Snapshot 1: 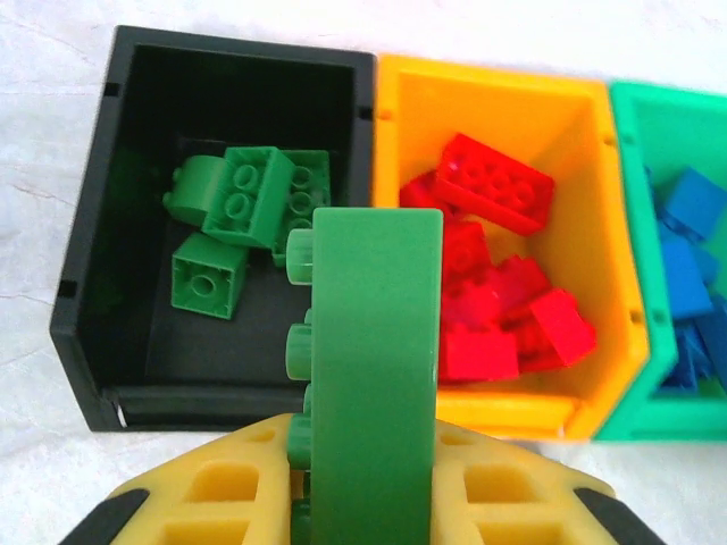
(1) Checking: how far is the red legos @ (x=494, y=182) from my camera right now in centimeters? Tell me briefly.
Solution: It's about 24.7 centimeters away.
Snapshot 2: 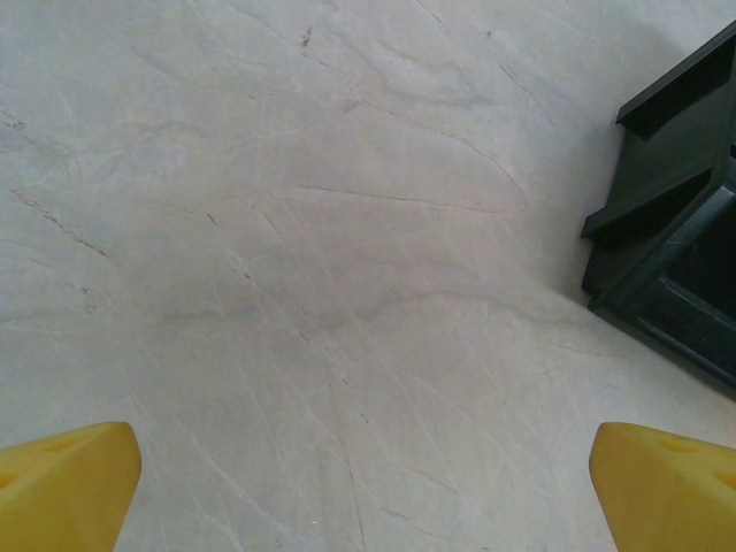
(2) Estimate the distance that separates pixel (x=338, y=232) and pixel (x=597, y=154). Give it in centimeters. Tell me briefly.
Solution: The distance is about 17.0 centimeters.
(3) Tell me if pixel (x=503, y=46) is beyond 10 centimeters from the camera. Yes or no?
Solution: yes
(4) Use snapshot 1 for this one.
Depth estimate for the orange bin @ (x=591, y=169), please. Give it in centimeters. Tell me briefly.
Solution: I'd say 22.2 centimeters.
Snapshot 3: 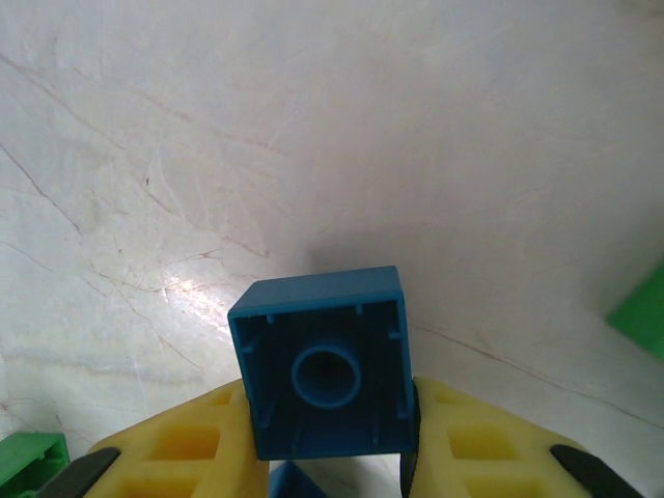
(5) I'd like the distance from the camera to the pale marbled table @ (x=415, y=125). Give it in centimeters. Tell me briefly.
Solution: That's 9.3 centimeters.
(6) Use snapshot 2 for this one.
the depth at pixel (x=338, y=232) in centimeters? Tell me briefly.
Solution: It's 19.4 centimeters away.
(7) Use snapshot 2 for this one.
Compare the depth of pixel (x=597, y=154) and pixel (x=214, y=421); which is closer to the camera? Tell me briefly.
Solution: Should be pixel (x=214, y=421).
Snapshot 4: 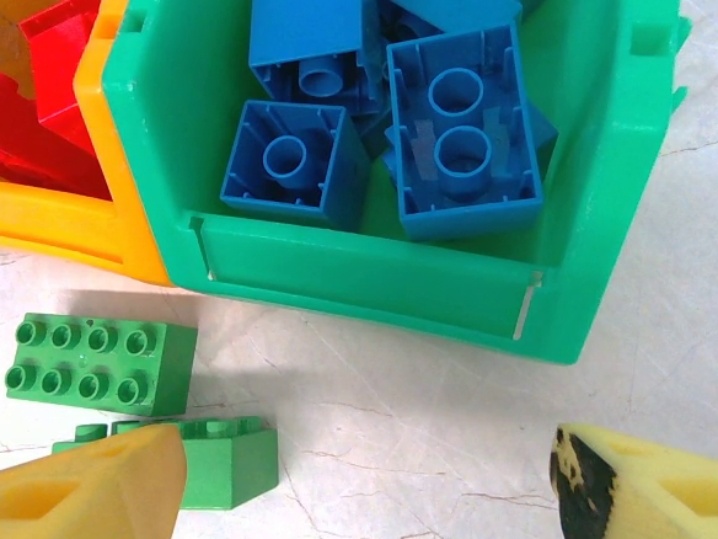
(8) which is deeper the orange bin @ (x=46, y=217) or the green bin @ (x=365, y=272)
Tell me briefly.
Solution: The orange bin is the farther one.
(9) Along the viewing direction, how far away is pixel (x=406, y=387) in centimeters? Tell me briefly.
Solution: I'd say 16.0 centimeters.
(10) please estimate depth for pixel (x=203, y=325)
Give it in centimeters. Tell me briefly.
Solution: 18.3 centimeters.
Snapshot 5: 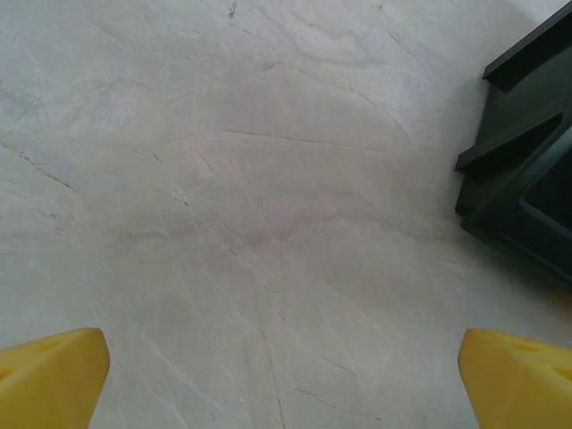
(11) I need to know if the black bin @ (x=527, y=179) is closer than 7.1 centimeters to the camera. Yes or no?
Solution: no
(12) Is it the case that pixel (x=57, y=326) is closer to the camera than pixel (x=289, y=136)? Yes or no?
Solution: yes
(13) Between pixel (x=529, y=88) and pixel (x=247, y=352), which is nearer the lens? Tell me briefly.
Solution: Pixel (x=247, y=352) sits closer.
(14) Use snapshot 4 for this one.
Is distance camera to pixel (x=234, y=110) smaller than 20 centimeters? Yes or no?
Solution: yes
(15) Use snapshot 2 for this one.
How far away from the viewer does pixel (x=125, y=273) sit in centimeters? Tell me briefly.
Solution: I'd say 16.3 centimeters.
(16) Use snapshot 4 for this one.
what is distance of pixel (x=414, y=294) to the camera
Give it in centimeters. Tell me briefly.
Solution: The depth is 12.6 centimeters.
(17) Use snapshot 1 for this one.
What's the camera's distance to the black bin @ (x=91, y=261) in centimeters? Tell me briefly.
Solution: That's 17.5 centimeters.
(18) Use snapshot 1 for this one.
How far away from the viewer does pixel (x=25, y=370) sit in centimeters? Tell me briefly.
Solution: Pixel (x=25, y=370) sits about 23.0 centimeters away.
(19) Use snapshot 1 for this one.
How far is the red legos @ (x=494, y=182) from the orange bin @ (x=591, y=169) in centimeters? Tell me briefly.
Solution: It comes to 4.8 centimeters.
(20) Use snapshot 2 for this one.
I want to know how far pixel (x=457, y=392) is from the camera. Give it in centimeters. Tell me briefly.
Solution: It's about 18.8 centimeters away.
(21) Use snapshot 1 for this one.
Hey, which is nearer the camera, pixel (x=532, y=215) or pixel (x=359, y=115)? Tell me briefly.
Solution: The nearer one is pixel (x=359, y=115).
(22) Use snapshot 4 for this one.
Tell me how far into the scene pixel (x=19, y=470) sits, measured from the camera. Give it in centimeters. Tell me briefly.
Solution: Pixel (x=19, y=470) sits about 7.2 centimeters away.
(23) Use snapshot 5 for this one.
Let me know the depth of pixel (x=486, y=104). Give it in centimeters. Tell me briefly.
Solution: The camera is 25.8 centimeters from pixel (x=486, y=104).
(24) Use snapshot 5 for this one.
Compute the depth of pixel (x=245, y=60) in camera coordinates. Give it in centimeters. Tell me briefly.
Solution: It's about 20.4 centimeters away.
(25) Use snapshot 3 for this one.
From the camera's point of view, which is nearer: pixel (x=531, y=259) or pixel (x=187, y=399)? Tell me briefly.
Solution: Pixel (x=531, y=259) is nearer the lens.
